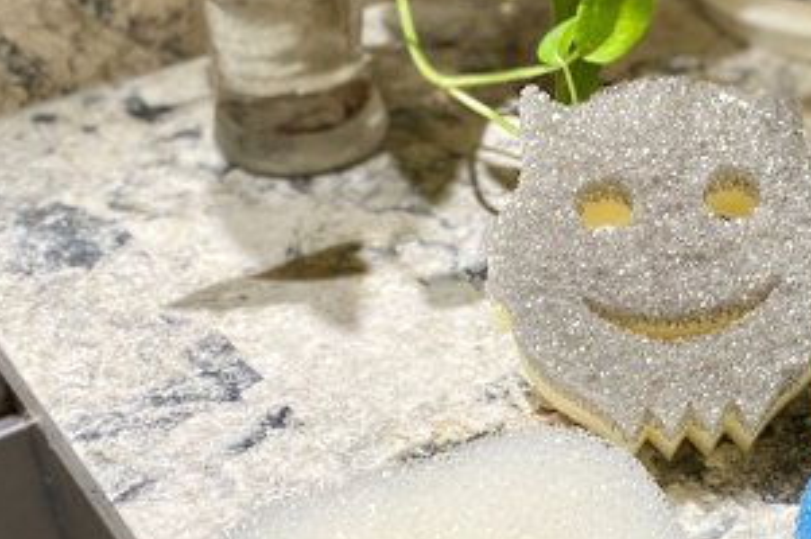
### Is the point at column 728, row 413 more in the foreground than the point at column 227, row 173?
A: Yes B: No
A

### I'd like the distance from the camera to the silver glitter sponge near column 672, row 260.
A: 524 mm B: 1028 mm
A

### What's the camera depth reading for the point at column 362, row 427?
A: 968 mm B: 286 mm C: 526 mm D: 155 mm
C

### How far does the camera sit from the point at column 629, row 510?
A: 256 mm B: 812 mm C: 1446 mm D: 455 mm
D

### Can you estimate how far the point at column 728, row 413 is from the silver glitter sponge near column 672, row 260?
A: 22 mm B: 43 mm
B

### Compute the norm of the vector from the point at column 227, row 173 to the point at column 362, row 427.
A: 585 mm B: 122 mm C: 56 mm D: 268 mm
B

